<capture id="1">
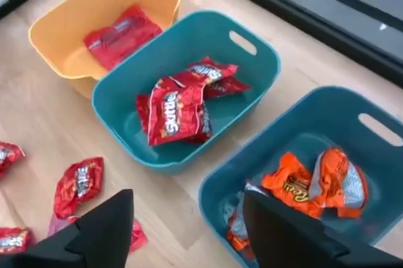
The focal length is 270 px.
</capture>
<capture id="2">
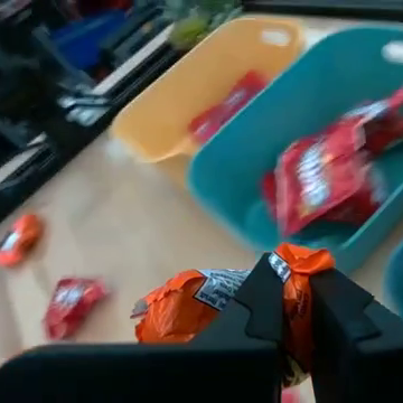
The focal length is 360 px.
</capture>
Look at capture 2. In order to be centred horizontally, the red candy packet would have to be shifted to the right.
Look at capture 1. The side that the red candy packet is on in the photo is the left.
